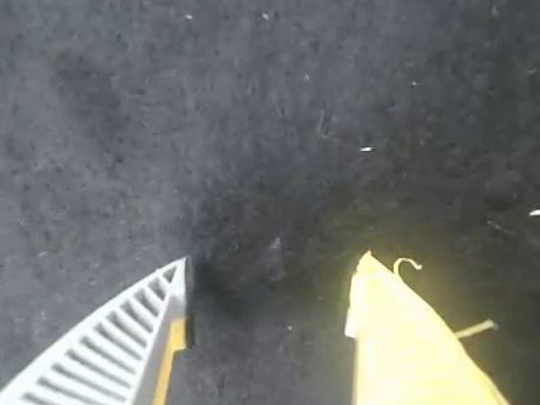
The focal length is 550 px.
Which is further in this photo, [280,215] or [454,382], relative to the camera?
[280,215]

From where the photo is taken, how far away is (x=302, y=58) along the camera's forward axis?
0.378ft

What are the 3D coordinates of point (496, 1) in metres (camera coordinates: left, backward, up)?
(-0.046, -0.114, 0.041)

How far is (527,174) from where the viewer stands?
120mm

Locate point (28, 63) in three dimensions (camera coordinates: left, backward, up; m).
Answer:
(0.051, -0.116, 0.030)

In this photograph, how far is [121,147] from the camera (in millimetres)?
119

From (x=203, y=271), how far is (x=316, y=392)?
39mm

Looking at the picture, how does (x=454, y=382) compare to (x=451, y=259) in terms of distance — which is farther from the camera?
(x=451, y=259)

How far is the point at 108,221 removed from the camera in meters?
0.12

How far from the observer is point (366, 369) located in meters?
0.09

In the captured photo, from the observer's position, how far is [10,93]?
0.12m

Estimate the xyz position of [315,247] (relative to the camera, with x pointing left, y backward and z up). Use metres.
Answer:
(-0.010, -0.123, -0.010)

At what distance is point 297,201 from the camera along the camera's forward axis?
12.1cm

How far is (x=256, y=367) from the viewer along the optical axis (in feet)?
0.42

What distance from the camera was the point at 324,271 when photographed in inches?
4.90

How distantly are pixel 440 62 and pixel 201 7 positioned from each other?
51 millimetres

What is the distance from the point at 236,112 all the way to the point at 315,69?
1.9cm

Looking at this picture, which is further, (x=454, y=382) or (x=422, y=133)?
(x=422, y=133)

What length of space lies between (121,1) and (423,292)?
0.09 meters

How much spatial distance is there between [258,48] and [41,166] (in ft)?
0.18
